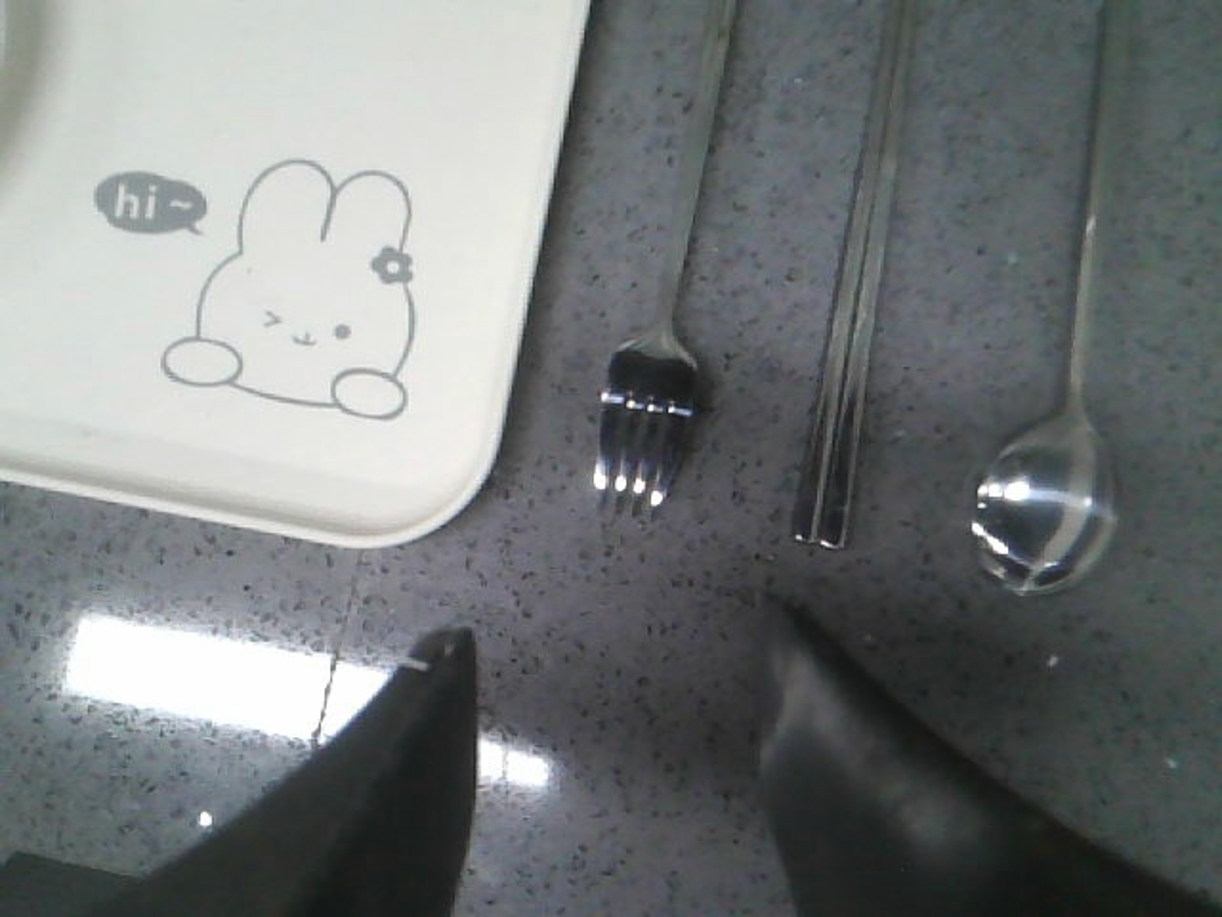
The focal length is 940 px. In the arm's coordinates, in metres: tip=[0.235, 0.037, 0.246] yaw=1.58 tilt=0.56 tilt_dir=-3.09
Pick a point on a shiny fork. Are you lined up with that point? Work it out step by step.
Shiny fork: pixel (646, 411)
Spot straight below the gripper: (640, 658)
Error right in the image ≈ 0.004 m
Error up in the image ≈ 0.065 m
Image right, in the arm's axes = (cos(yaw), sin(yaw)) = (cos(1.58), sin(1.58)) = (-0.009, 1.000)
Image up, in the arm's axes = (-sin(yaw), cos(yaw)) = (-1.000, -0.009)
Move = error right × image right + error up × image up = 0.004 × (-0.009, 1.000) + 0.065 × (-1.000, -0.009) = (-0.065, 0.003) m
Target = tip + move = (0.235, 0.037) + (-0.065, 0.003) = (0.170, 0.040) m
Distance to move = √((-0.065)² + 0.003²) = 0.065 m
Lined up (within 0.02 m)? 0.065 ≥ 0.02, so no
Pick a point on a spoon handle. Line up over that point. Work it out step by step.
Spoon handle: pixel (1100, 176)
Spot straight below the gripper: (640, 658)
Error right in the image ≈ 0.136 m
Error up in the image ≈ 0.133 m
Image right, in the arm's axes = (cos(yaw), sin(yaw)) = (cos(1.58), sin(1.58)) = (-0.009, 1.000)
Image up, in the arm's axes = (-sin(yaw), cos(yaw)) = (-1.000, -0.009)
Move = error right × image right + error up × image up = 0.136 × (-0.009, 1.000) + 0.133 × (-1.000, -0.009) = (-0.134, 0.135) m
Target = tip + move = (0.235, 0.037) + (-0.134, 0.135) = (0.101, 0.172) m
Distance to move = √((-0.134)² + 0.135²) = 0.190 m
Lined up before the move (within 0.02 m)? 0.190 ≥ 0.02, so no
